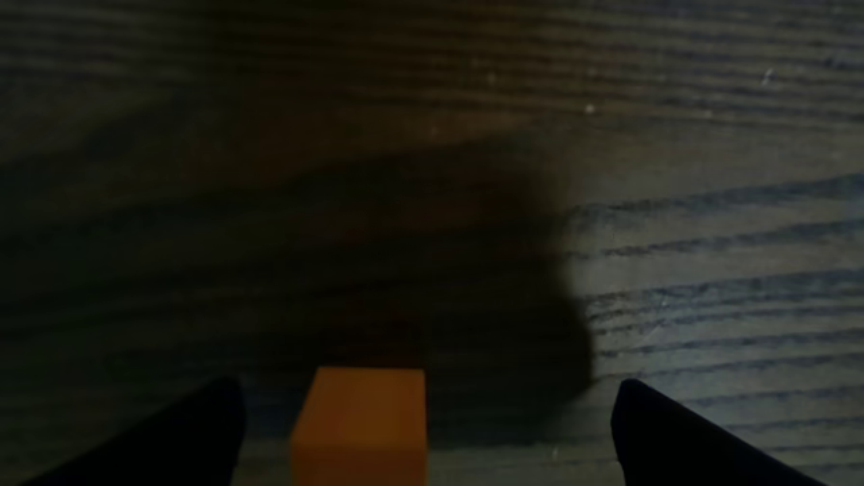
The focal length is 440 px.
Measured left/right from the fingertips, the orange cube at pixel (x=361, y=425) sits 1 cm left.
